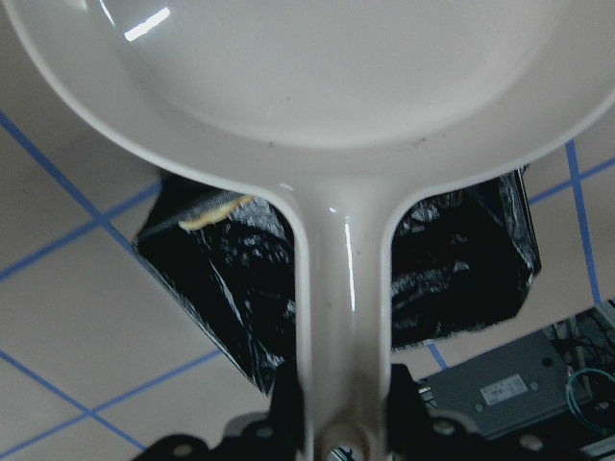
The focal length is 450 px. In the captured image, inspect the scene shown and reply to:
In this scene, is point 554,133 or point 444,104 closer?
point 554,133

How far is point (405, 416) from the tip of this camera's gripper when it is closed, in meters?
0.040

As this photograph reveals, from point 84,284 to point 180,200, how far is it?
0.210 m

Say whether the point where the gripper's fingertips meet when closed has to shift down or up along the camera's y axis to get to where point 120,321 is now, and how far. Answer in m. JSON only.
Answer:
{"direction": "down", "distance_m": 0.051}

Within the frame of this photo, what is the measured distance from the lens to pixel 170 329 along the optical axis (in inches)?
22.17

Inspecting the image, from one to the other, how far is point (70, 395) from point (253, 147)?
568mm

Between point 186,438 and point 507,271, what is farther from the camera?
point 507,271

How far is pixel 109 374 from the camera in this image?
591 mm

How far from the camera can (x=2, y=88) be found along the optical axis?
15.03 inches

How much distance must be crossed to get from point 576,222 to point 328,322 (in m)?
0.519

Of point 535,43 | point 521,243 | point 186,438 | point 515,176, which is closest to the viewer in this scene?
point 186,438

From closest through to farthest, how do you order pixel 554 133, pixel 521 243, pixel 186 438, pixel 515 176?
pixel 186 438, pixel 554 133, pixel 515 176, pixel 521 243

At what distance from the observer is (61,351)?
558 mm

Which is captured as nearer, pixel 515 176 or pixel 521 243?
pixel 515 176

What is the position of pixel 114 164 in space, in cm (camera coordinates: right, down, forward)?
(-18.8, -6.5, 43.2)

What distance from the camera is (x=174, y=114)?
0.631 feet

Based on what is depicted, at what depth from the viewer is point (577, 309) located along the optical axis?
2.102ft

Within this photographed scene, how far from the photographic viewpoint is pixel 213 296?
1.465 ft

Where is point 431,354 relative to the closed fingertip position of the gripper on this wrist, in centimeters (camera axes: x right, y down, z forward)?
(17.0, 12.4, 49.9)

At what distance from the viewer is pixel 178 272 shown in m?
0.408

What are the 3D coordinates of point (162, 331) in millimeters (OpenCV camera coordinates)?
(-184, 126, 563)

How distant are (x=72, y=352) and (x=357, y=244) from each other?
540 mm

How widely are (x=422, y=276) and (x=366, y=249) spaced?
1.070ft

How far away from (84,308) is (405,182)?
47.9cm

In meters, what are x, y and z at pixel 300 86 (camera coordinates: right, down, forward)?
(-0.004, -0.066, 0.202)

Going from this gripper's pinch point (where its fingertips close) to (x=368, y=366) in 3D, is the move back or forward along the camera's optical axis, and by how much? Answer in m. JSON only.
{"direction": "back", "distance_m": 0.018}

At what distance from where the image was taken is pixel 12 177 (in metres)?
0.426
